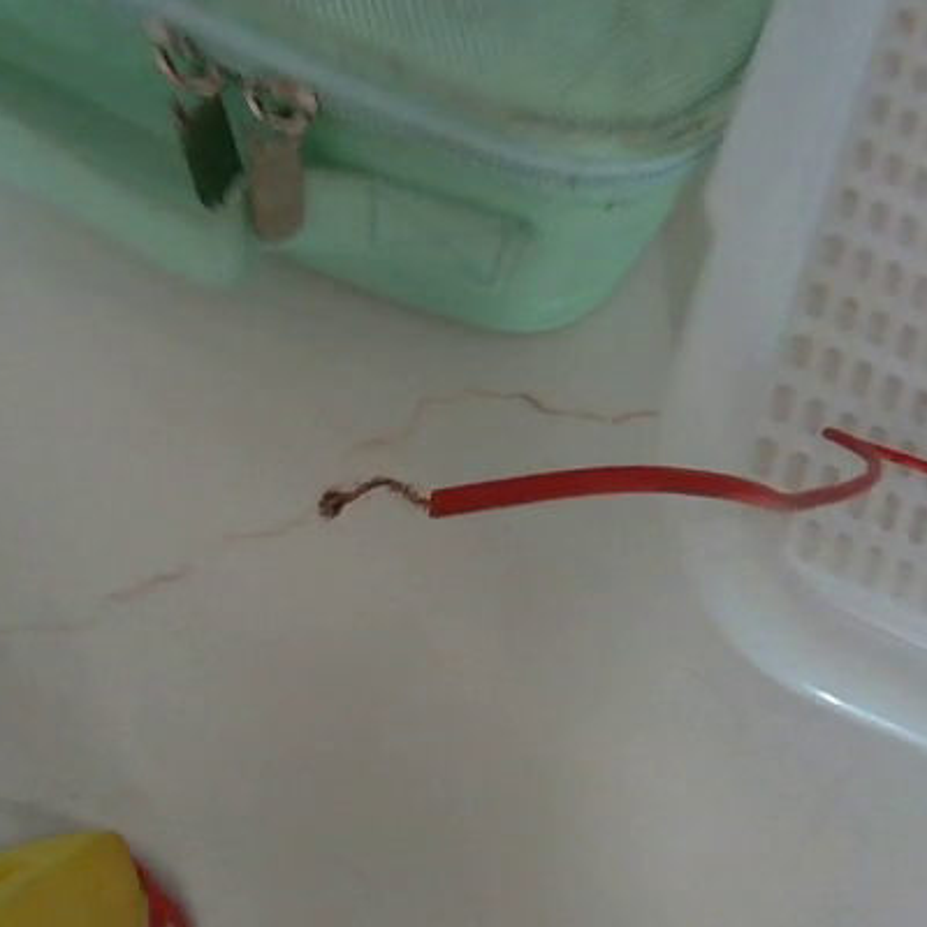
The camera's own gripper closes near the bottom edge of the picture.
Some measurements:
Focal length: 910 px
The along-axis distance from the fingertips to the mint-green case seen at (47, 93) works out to 11.2 cm.
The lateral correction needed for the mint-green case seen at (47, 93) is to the left.
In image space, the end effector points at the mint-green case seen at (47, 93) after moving up.
